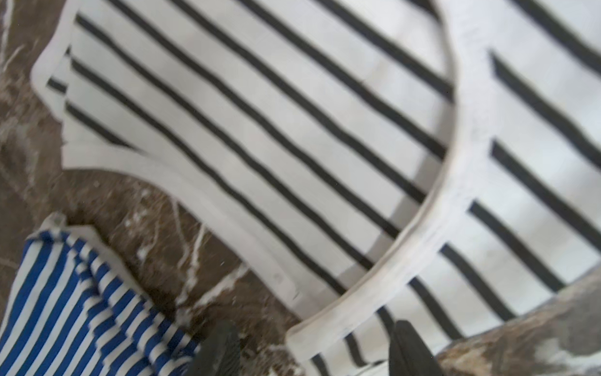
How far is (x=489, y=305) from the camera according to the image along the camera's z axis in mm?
131

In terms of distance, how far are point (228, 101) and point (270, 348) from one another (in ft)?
0.383

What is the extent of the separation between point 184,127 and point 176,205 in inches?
1.54

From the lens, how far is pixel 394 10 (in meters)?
0.114

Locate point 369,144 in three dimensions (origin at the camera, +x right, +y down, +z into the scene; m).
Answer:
(0.028, -0.017, 0.131)

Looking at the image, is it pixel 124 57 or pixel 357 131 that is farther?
pixel 124 57

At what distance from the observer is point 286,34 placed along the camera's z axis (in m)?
0.131

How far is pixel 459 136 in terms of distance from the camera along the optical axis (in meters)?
0.118

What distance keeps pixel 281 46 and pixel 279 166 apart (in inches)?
1.92

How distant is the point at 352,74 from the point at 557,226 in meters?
0.091

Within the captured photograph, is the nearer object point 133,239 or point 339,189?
point 339,189

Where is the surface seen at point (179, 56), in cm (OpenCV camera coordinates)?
(-5.7, -5.9, 15.1)

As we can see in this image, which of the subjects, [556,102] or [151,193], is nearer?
[556,102]

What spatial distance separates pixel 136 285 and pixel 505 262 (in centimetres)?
18.5

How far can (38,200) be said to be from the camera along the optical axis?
0.690 ft

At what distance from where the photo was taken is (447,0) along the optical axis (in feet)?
0.353

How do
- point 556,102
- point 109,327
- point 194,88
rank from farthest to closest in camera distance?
point 109,327
point 194,88
point 556,102

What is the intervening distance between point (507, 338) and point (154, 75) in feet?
0.621

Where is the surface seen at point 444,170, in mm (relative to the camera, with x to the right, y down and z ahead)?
(56, -7, 123)

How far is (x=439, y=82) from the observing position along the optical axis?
0.116m

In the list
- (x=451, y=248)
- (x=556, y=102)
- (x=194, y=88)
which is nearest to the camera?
(x=556, y=102)

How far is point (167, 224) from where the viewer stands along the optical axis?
0.585 feet

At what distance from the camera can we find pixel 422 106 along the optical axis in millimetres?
120
